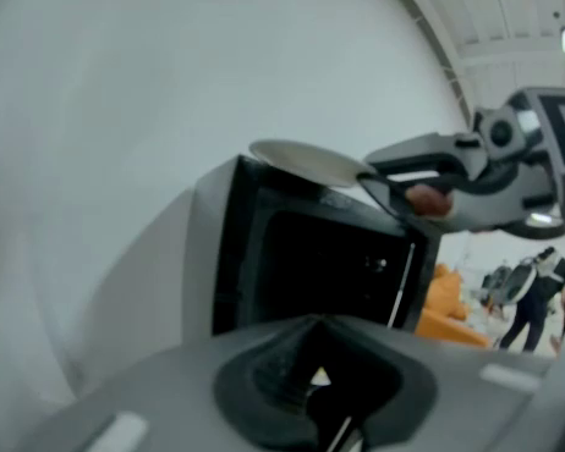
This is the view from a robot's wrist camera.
### how about the point at [166, 174], is it farther than 60 cm from the camera
No.

### How far apart, point to point, are the point at [174, 286] and the point at [423, 318] (cm)? A rough figure will do. Digits only.
141

### Who's closer to the camera, the point at [457, 314] or the point at [191, 182]?
point at [191, 182]

### Which is at a greater distance from the camera, the point at [423, 318] or the point at [198, 170]?
point at [423, 318]

